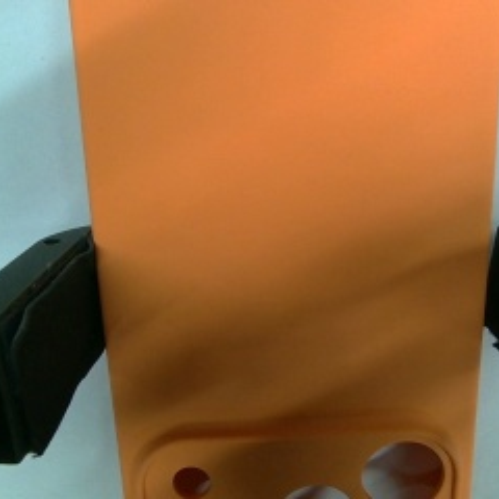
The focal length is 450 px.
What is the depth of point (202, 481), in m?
0.092
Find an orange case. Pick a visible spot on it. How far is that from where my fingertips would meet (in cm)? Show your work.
Where the fingertips would meet: at (308, 257), depth ≈ 11.2 cm
Orange case: at (292, 119), depth ≈ 7.5 cm
Forward = object depth − fingertip depth = 7.5 − 11.2 = -3.7 cm
Right of the fingertips ≈ -0.6 cm
Down from the fingertips ≈ -2.4 cm
Total distance = √(forward² + right² + down²) = √((-3.7)² + (-0.6)² + (-2.4)²) = 4.5 cm
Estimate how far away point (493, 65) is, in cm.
7.4
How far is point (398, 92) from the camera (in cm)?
7.5
